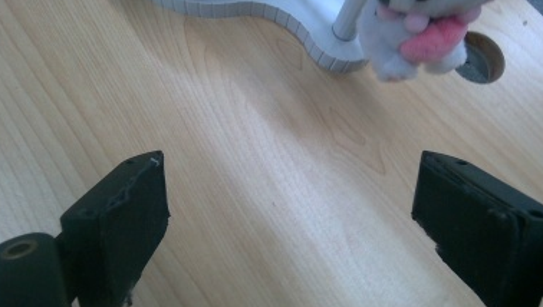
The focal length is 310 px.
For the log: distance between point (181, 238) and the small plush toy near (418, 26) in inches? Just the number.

7.0

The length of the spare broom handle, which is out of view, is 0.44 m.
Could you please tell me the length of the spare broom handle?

The spare broom handle is 0.44 m long.

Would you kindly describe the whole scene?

The view looks down on a light wood-grain surface, with black gripper parts at the left and right edges. Along the top are a pale grey object with a wavy, ridged edge and an upright post, and a fluffy white and pink toy. A round, dark-centred fitting or recess can be seen near the upper right.

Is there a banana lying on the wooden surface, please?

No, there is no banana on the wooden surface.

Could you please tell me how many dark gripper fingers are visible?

Two dark gripper fingers are visible.

